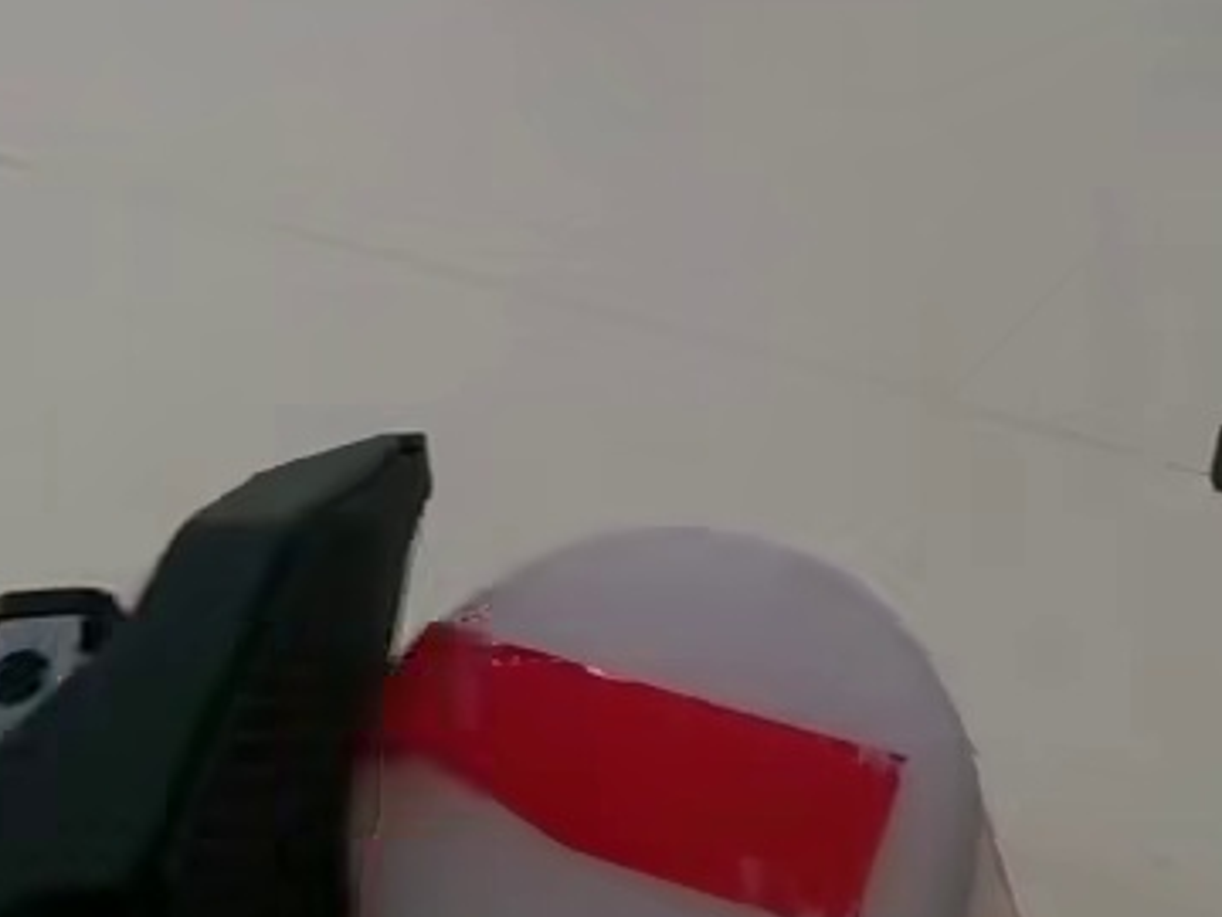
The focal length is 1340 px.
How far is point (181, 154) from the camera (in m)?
0.42
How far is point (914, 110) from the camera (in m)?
0.41
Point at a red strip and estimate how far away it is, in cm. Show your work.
Pixel: (677, 789)
Edges: (384, 699), (878, 848)
Size in the image = √((878 - 384)² + (848 - 699)²) = 516 px
Real size ≈ 3.3 cm
Distance = focal length × real size / size in the image = 1340 × 3.3 / 516 = 8.6 cm
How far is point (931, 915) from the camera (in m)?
0.08
